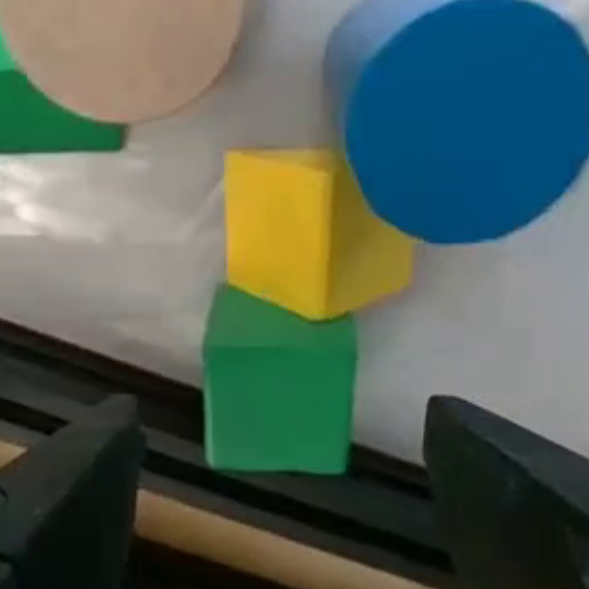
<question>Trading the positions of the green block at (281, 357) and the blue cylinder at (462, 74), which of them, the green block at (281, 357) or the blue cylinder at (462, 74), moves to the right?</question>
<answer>The green block.</answer>
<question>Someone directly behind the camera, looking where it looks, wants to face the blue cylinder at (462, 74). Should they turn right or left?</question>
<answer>Right.</answer>
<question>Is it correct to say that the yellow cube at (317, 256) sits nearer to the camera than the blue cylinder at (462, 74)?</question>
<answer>No.</answer>
